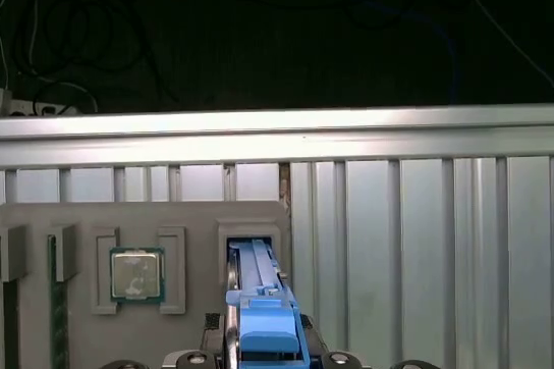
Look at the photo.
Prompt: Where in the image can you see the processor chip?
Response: [136, 274]

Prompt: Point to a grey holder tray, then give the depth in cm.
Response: [246, 216], 28.4 cm

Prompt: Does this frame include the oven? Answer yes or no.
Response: No

